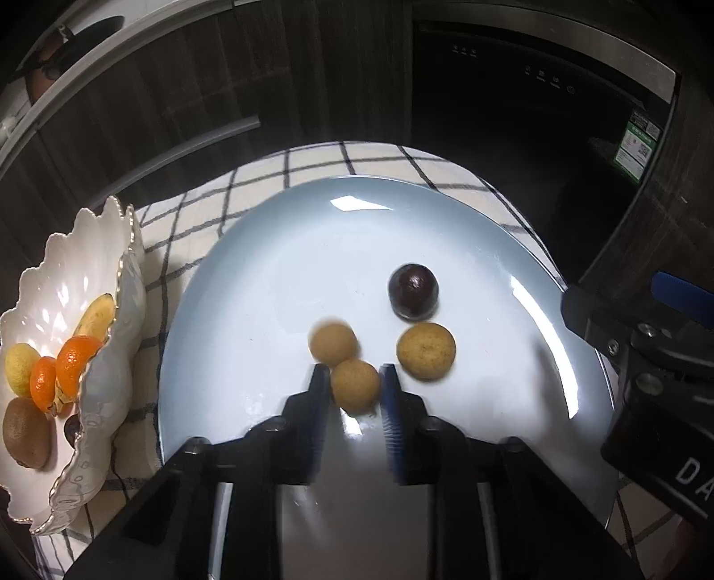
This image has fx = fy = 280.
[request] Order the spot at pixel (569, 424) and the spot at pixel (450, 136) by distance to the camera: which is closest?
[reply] The spot at pixel (569, 424).
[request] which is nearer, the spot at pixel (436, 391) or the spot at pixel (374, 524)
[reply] The spot at pixel (374, 524).
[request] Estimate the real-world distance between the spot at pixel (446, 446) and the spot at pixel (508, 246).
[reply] Approximately 13.3 centimetres.
